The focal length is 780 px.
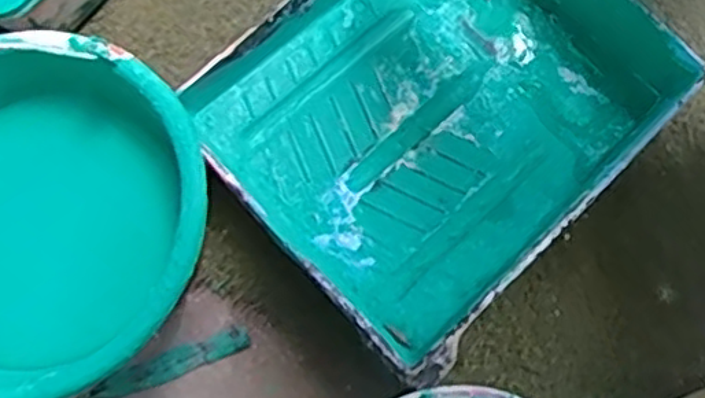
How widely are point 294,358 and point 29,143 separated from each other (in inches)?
10.31

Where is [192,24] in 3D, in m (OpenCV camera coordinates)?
(-0.144, -0.162, 0.741)

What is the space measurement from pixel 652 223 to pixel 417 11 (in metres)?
0.278

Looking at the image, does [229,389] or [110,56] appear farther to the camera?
[229,389]

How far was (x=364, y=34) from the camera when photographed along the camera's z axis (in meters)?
0.682

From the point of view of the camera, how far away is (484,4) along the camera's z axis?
0.697 m

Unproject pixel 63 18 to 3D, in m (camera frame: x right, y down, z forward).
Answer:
(-0.243, -0.156, 0.709)

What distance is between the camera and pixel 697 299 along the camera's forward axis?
0.626 metres

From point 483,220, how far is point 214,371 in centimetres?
24.9

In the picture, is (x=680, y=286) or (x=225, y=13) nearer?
(x=680, y=286)

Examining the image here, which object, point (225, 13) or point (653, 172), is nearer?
point (653, 172)

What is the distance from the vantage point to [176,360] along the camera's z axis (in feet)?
2.238

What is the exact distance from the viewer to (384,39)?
26.79 inches

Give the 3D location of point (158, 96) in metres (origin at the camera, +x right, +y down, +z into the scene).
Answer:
(-0.130, -0.071, 0.561)

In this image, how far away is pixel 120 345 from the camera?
535 millimetres

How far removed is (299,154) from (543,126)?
0.677ft

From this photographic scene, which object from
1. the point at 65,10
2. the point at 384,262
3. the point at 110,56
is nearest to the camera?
the point at 110,56

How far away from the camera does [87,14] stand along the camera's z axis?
0.739 meters

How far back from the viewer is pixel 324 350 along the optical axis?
66.3 centimetres

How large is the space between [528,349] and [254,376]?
8.73 inches

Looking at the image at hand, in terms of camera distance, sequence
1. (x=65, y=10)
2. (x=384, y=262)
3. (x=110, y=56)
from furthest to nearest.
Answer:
(x=65, y=10) → (x=384, y=262) → (x=110, y=56)

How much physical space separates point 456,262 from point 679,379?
20.3cm

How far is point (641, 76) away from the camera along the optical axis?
65.8 centimetres
